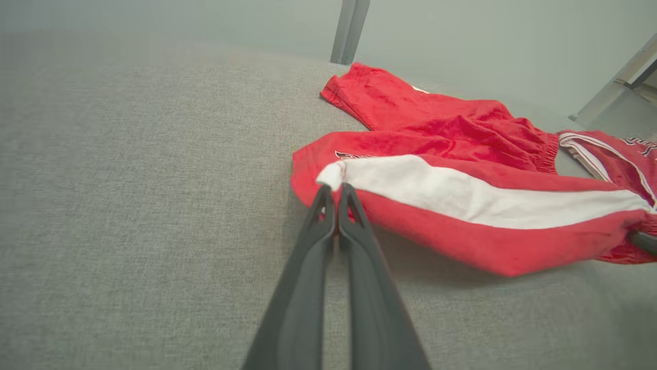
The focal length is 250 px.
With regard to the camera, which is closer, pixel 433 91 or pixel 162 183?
pixel 162 183

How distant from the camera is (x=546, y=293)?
0.684ft

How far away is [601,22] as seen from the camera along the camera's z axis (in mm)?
700

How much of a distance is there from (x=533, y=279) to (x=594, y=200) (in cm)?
8.5

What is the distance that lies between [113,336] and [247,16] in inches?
26.69

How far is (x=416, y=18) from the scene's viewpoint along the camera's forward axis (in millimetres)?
661

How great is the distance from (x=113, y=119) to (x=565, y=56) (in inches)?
45.64

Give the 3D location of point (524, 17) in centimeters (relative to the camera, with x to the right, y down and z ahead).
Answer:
(55.2, -44.8, 67.9)

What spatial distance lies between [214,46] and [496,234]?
0.408 metres

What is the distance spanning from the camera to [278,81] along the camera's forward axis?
319 mm

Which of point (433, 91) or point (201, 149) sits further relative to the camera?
point (433, 91)

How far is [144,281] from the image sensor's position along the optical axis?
148 mm

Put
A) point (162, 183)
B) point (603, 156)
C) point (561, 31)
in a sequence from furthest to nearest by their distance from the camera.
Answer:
point (561, 31) > point (603, 156) > point (162, 183)

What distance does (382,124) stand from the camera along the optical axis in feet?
0.944

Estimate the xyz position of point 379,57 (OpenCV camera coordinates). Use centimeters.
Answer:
(14.9, -35.1, 73.2)

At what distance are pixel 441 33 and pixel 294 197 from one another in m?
0.731

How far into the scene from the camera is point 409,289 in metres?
0.183

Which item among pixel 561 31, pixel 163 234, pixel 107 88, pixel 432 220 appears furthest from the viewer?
pixel 561 31

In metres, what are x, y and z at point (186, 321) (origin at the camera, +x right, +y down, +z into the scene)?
(-0.082, 0.084, 0.142)

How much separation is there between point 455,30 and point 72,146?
33.30 inches

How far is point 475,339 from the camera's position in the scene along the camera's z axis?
0.174 metres

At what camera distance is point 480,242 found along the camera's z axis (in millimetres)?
166

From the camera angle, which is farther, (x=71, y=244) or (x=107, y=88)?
(x=107, y=88)
